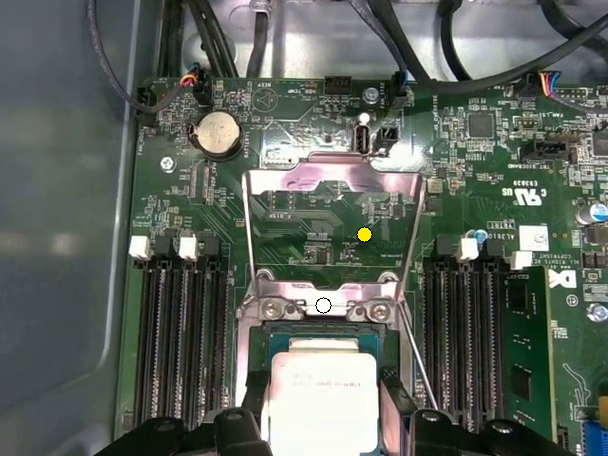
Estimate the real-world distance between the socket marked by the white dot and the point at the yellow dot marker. Approximately 37 millimeters
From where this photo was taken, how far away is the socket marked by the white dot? Approximately 164 millimeters
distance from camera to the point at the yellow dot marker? Approximately 171 millimeters
